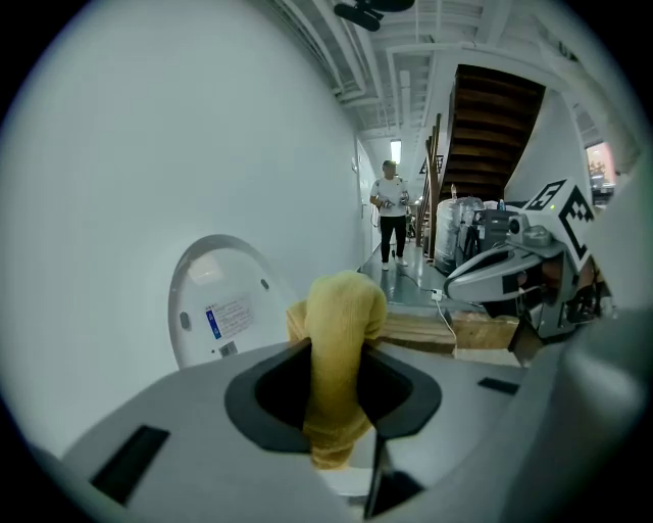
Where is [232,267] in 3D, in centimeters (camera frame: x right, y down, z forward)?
(-27.7, 1.2, 40.4)

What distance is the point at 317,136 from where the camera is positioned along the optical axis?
942 mm

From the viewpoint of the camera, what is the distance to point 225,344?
338 mm

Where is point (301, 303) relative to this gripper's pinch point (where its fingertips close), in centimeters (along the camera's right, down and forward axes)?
(-2.8, -2.2, 0.3)

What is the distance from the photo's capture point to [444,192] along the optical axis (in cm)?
218.6

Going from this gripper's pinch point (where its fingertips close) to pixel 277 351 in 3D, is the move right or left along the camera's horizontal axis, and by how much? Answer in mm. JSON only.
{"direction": "left", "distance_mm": 37}

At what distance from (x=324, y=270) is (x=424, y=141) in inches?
117.47

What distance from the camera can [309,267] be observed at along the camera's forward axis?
3.050 feet

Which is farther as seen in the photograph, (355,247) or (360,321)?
(355,247)

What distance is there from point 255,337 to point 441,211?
2593mm

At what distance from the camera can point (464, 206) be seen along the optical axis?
4.537 ft

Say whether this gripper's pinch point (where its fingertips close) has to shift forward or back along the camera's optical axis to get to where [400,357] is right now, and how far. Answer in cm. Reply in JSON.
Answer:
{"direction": "back", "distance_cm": 3.7}

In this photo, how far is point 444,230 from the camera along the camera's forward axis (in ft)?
6.058

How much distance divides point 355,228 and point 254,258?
161.8 cm

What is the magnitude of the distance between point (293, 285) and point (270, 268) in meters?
0.303

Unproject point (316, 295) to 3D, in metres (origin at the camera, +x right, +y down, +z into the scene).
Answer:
(-0.008, 0.023, 0.105)

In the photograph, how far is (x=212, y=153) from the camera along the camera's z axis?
1.151 ft

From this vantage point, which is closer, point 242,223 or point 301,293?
point 242,223

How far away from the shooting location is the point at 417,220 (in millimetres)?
3387

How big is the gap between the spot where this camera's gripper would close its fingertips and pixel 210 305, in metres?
0.379

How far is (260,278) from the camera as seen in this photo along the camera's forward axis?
0.483 m

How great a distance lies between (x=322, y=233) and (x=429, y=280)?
1542 mm

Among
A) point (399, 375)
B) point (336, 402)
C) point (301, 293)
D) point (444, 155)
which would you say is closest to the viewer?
point (399, 375)

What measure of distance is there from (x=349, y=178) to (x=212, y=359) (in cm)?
191.0

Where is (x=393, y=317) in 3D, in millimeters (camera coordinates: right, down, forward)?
(583, 482, 1266)

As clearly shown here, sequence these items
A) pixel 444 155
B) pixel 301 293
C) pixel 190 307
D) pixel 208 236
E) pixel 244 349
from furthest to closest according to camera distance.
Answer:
pixel 444 155 → pixel 301 293 → pixel 244 349 → pixel 208 236 → pixel 190 307

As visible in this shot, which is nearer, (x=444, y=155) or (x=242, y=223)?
(x=242, y=223)
